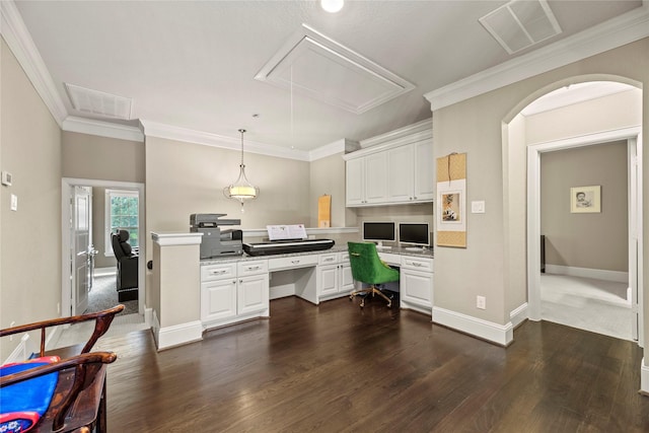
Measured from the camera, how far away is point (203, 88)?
2.96m

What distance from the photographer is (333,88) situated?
119 inches

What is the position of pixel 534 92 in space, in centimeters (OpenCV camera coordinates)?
(191, -112, 249)

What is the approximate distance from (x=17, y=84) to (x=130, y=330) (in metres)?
2.75

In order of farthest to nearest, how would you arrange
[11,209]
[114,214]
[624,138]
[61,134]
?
[114,214]
[61,134]
[624,138]
[11,209]

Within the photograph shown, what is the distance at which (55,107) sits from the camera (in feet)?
10.3

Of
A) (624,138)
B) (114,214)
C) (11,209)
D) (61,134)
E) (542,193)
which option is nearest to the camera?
(11,209)

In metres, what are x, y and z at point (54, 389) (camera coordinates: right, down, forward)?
(-1.01, 0.65, 1.03)

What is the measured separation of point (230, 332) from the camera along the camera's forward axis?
3104 millimetres

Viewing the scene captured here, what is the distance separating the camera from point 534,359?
2.44 m

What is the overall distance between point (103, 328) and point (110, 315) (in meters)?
0.06

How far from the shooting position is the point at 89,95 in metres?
3.04

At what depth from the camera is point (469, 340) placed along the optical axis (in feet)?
9.25

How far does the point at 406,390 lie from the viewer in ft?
6.63

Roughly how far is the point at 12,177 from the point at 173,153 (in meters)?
2.21

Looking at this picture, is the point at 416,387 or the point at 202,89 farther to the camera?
the point at 202,89

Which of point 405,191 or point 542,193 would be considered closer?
point 405,191

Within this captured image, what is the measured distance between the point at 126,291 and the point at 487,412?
5.72 m

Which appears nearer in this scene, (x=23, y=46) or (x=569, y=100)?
(x=23, y=46)

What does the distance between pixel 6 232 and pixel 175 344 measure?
1635mm

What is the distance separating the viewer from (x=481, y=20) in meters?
1.99

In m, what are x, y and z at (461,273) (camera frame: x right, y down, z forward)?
(1.52, 0.63, 3.03)

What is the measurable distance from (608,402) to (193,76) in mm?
4263
